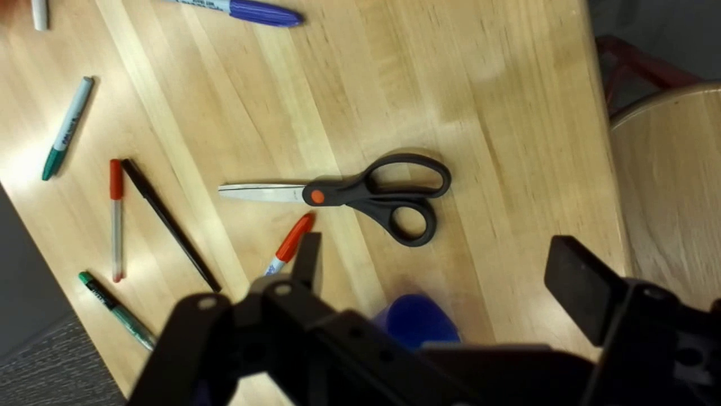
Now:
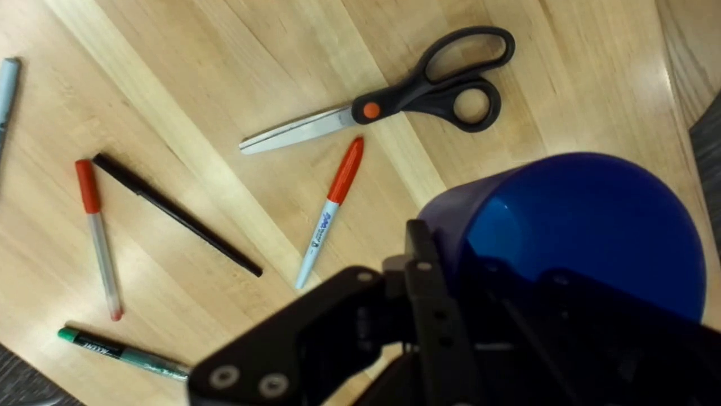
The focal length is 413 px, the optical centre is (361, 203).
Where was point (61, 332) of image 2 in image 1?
[81, 274]
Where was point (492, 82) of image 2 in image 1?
[433, 206]
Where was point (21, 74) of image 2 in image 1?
[93, 89]
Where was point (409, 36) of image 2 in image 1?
[365, 145]
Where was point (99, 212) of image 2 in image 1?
[120, 200]
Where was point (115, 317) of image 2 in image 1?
[115, 279]
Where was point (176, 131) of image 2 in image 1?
[180, 160]
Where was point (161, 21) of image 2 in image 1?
[184, 79]
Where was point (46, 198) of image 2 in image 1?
[92, 178]
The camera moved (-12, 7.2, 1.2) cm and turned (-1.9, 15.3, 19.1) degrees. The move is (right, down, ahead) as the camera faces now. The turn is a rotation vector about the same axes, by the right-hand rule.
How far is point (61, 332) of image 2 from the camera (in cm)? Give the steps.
Same point in image 1: (81, 274)
Lens distortion: small
Corrected for the turn = (81, 274) rotated by (1.9, -15.3, -19.1) degrees = (-63, 406)
Shift in x = -63 - 61 = -124 px
Pixels from centre = -63 - 361 = -424 px
Depth = (focal length * move right - pixels from centre * move ahead) / shift = (413 * (-12) - (-424) * 1.2) / (-124) = (-4956 - (-508.8)) / (-124) = -4447.2 / (-124) = 35.9 cm
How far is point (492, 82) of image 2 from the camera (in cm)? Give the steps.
Same point in image 1: (433, 206)
Lens distortion: small
Corrected for the turn = (433, 206) rotated by (1.9, -15.3, -19.1) degrees = (319, 187)
Shift in x = 319 - 492 = -173 px
Pixels from centre = 319 - 361 = -42 px
Depth = (focal length * move right - pixels from centre * move ahead) / shift = (413 * (-12) - (-42) * 1.2) / (-173) = (-4956 - (-50.4)) / (-173) = -4905.6 / (-173) = 28.4 cm
